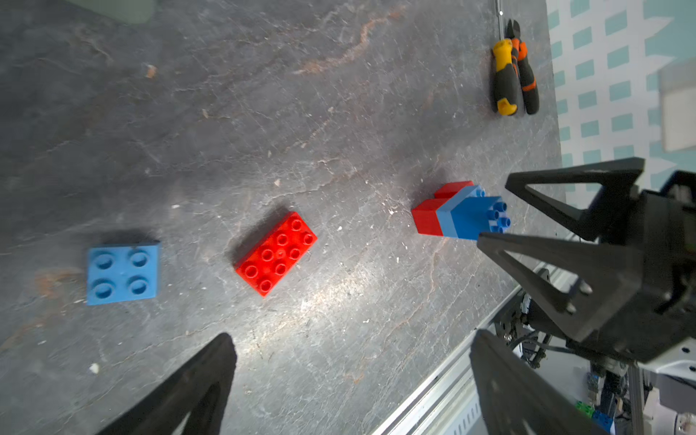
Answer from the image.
the blue brick near (121, 268) left or right of hand: Left
camera range to the blue brick near (121, 268): 0.150 meters
